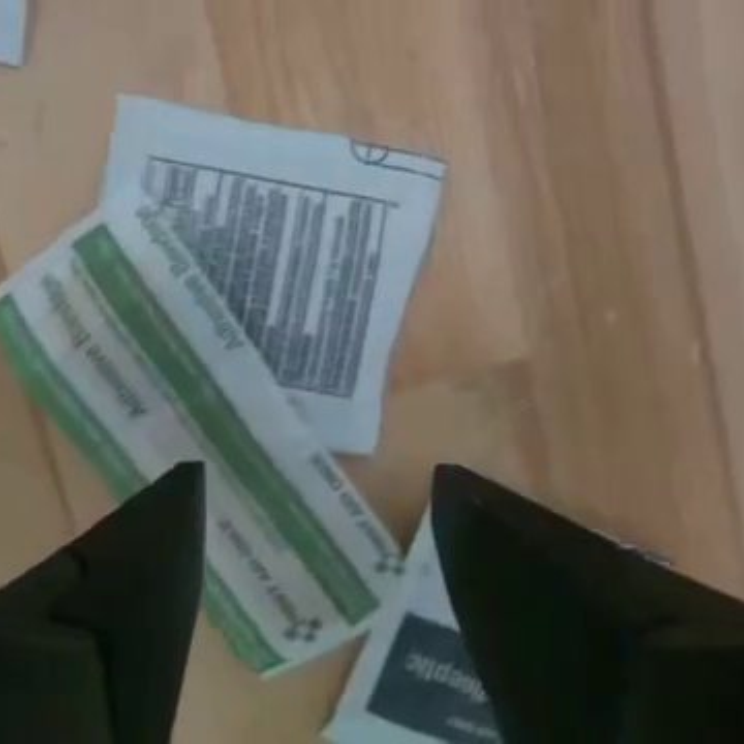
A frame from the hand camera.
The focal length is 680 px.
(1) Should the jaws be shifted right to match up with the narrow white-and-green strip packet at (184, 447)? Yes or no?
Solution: No
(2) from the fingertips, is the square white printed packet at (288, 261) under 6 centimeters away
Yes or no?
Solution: Yes
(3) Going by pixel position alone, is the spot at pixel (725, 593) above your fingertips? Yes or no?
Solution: No
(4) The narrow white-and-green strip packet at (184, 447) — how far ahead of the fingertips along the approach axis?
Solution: 0.008 meters
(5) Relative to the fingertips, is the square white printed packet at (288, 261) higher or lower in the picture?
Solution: Higher
